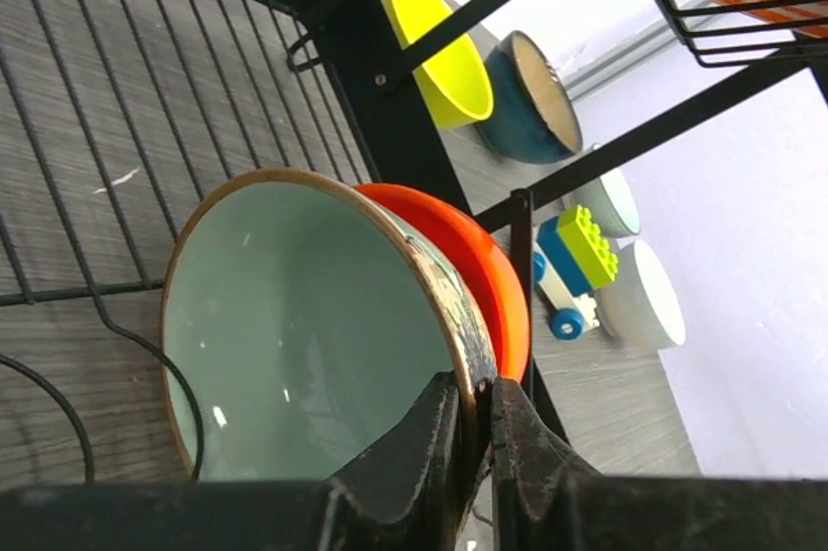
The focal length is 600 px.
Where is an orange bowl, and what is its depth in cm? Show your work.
Location: (463, 240)
Endpoints: (403, 186), (528, 347)
Apparent span = √((528 − 403)² + (347 − 186)²) = 204 px
True span ≈ 7.1 cm
Distance from the camera = focal length × true span / apparent span = 600 × 7.1 / 204 = 20.9 cm
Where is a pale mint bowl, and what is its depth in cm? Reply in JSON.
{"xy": [321, 314], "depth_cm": 18.6}
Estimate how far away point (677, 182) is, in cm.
80.3
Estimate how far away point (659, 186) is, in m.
0.81
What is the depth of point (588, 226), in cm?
48.9
